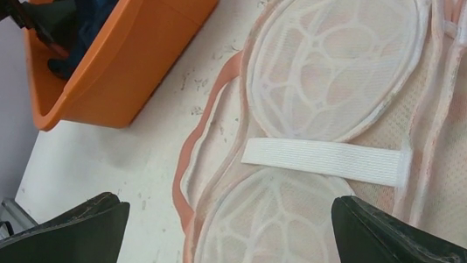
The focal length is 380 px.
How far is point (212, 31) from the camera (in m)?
0.44
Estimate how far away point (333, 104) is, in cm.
28.7
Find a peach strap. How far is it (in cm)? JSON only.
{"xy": [231, 68], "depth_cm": 37.9}
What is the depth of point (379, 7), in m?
0.28
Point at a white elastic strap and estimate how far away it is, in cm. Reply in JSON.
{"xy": [370, 165], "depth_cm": 24.1}
